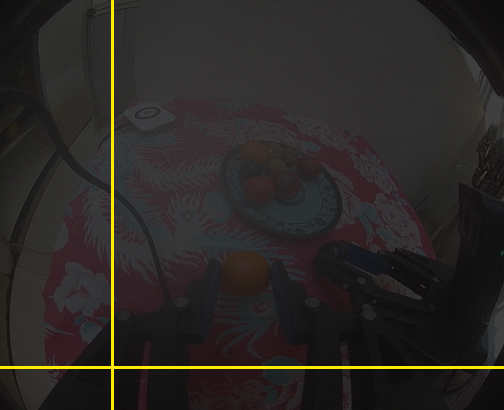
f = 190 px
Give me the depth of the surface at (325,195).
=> 9.0 in
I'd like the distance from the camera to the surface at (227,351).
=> 4.6 in
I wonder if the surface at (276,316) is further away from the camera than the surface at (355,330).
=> yes
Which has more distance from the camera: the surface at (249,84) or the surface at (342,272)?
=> the surface at (249,84)
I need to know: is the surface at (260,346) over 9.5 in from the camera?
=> no
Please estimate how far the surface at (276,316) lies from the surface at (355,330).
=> 3.3 in
